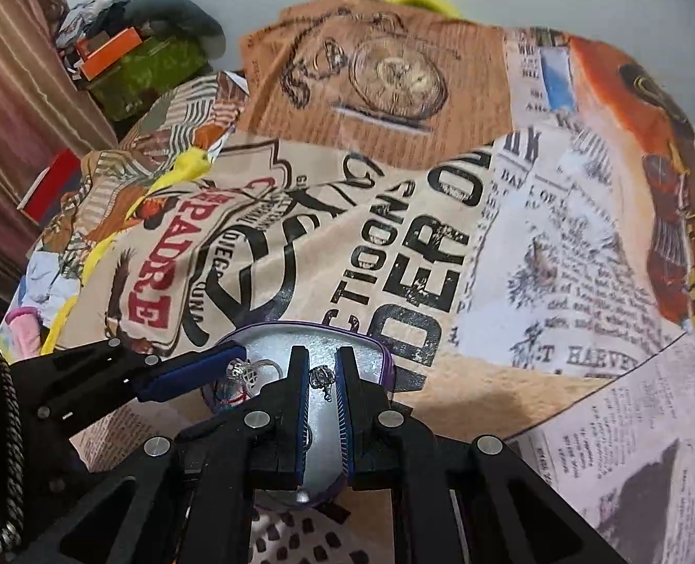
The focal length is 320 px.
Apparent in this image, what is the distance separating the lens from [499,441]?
2.69 inches

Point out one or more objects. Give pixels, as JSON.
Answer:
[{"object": "small silver charm", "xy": [321, 378]}]

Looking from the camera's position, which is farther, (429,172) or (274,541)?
(429,172)

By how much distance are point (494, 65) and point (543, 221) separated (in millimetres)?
342

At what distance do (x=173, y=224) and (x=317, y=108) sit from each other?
216 millimetres

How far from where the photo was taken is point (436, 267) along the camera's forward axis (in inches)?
7.43

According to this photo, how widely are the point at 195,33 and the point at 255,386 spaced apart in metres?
1.60

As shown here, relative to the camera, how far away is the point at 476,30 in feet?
1.28

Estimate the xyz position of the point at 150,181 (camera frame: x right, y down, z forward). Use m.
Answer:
(-0.459, -0.239, 0.623)

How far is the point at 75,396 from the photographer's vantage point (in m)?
0.09

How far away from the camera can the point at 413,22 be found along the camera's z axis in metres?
0.37

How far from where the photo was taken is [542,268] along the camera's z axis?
0.559 ft

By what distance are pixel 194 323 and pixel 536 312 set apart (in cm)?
21.6

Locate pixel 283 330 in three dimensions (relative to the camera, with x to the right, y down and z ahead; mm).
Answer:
(-33, 25, 163)

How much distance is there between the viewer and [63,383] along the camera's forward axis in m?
0.10

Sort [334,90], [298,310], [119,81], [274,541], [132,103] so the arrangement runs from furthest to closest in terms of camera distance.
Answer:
[132,103]
[119,81]
[334,90]
[298,310]
[274,541]

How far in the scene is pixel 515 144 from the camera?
0.21 meters
